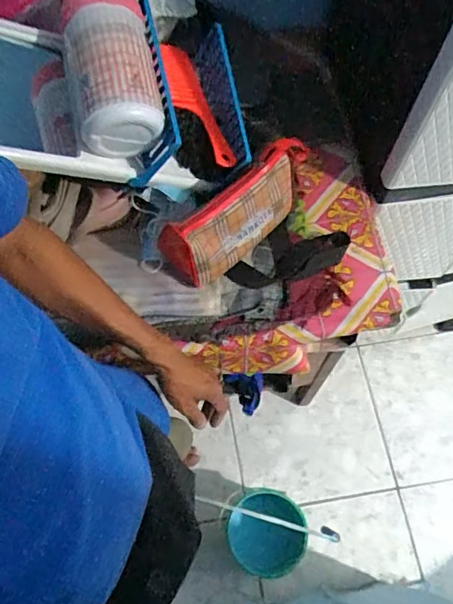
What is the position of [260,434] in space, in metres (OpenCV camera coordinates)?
(0.096, 0.376, 1.395)

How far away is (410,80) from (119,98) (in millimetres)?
406

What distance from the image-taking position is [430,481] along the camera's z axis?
1332mm

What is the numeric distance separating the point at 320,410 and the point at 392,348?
0.29 m

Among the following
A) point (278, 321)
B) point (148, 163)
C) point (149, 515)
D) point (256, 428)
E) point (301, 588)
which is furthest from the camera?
point (256, 428)

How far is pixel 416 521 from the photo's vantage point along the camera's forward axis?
1.30 meters

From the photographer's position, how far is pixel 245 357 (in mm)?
754

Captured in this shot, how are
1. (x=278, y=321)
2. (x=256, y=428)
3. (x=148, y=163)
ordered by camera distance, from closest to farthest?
1. (x=148, y=163)
2. (x=278, y=321)
3. (x=256, y=428)

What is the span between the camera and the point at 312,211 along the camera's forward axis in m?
0.82

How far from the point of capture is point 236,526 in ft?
3.71

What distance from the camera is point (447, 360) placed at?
147.3cm

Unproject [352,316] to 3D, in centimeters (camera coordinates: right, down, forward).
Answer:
(18.4, 2.1, 73.4)

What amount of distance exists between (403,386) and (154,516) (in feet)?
3.53

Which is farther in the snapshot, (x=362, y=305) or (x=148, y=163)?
(x=362, y=305)

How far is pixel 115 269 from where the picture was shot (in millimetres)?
709

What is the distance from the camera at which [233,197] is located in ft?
2.10

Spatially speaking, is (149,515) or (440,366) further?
(440,366)

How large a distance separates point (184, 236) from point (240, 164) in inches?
5.63

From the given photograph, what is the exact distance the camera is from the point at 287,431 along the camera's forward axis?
140.4cm

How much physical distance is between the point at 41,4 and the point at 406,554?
1392mm

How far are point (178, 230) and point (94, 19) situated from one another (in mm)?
251

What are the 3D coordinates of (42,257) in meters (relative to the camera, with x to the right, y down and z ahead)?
(-0.174, -0.042, 0.469)

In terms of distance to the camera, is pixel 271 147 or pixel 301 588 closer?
pixel 271 147
